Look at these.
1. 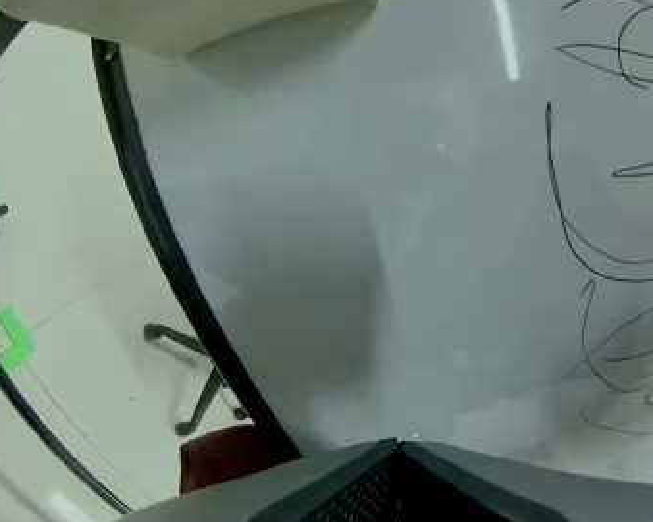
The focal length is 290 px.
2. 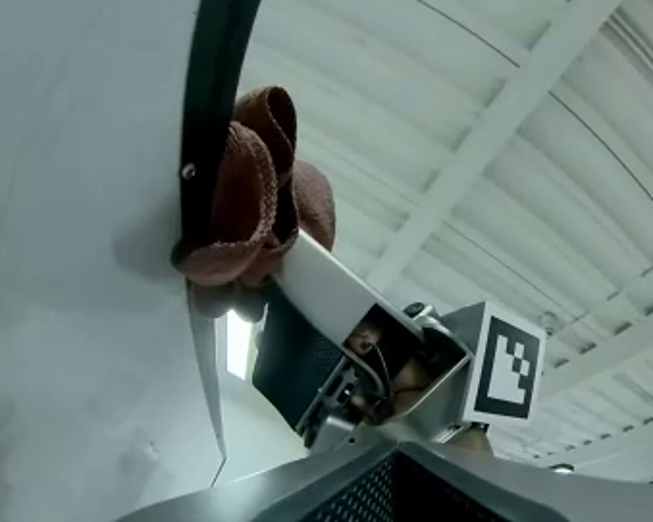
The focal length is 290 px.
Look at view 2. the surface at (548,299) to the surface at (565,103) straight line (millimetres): 1010
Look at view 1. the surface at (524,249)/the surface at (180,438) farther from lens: surface at (180,438)
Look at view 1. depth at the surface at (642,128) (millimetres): 99
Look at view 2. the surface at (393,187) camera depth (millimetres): 1309
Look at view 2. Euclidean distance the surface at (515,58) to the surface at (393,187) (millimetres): 728
